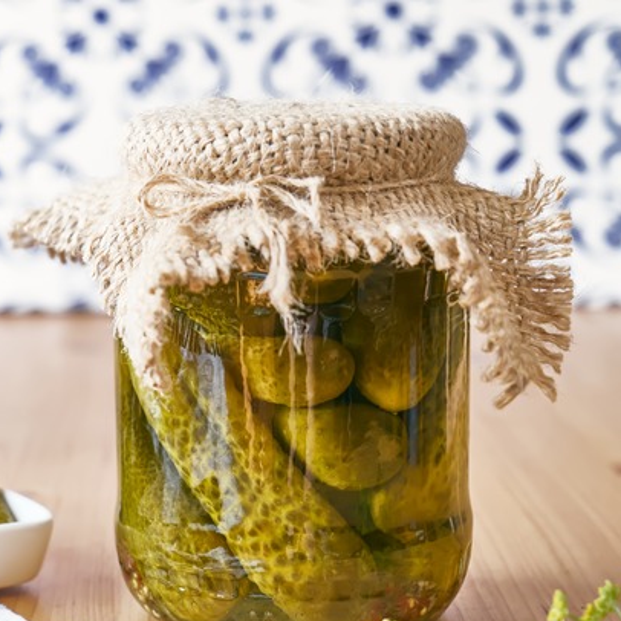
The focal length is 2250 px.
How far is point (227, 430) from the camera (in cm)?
61.6
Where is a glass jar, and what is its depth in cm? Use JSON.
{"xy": [300, 461], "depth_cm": 61.2}
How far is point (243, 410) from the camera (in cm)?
61.4
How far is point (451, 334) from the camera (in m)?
0.63
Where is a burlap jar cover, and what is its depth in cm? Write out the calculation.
Pixel: (315, 222)
Edges: (17, 222), (568, 250)
Size in the image = sqrt((568 - 17)**2 + (250 - 222)**2) = 552 px
Actual size ~ 14.7 cm
Depth = focal length * actual size / size in the image = 2250 * 14.7 / 552 = 59.9 cm
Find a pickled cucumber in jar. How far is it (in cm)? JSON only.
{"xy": [257, 493], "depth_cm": 61.6}
